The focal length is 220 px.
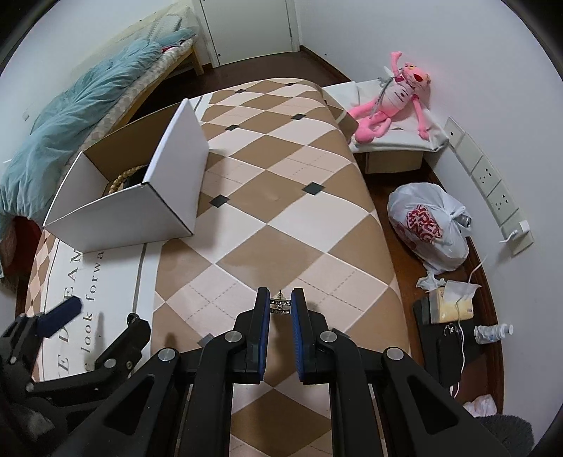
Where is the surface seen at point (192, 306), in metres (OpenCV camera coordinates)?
(-0.065, 0.050, 0.147)

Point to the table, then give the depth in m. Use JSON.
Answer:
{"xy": [281, 218], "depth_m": 0.171}

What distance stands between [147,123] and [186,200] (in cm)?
11.8

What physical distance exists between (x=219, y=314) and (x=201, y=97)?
370 mm

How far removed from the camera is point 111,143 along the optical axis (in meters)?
0.188

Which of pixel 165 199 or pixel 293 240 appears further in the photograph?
pixel 293 240

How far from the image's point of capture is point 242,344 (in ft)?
0.238

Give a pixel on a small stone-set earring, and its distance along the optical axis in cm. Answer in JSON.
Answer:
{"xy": [280, 306], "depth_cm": 13.0}

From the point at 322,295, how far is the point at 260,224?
0.073 metres

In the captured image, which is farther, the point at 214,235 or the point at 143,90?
the point at 143,90

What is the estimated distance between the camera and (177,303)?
0.149 metres

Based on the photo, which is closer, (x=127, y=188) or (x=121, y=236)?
(x=127, y=188)

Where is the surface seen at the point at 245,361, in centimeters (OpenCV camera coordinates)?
(-1.2, 4.3, 6.7)

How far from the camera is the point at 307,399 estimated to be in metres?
0.108

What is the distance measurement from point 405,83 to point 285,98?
0.552m

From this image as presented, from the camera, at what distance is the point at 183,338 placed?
13.6 centimetres

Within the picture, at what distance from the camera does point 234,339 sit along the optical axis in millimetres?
74

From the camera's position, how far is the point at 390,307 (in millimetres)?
127

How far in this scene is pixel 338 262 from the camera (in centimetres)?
14.8

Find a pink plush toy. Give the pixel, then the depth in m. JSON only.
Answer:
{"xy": [394, 102], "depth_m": 0.547}
